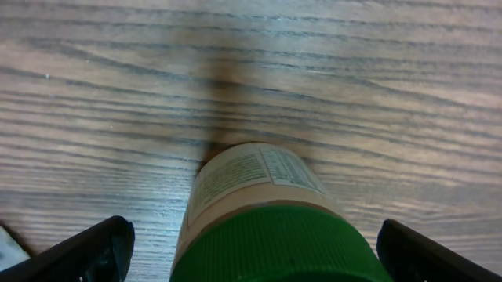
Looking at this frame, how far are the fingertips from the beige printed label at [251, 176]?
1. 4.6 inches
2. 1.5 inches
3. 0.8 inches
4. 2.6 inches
3
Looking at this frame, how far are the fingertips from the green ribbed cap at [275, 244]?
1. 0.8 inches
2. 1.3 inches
2
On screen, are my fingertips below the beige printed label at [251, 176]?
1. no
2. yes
2
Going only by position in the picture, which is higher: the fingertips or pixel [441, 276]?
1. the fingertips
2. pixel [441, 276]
1
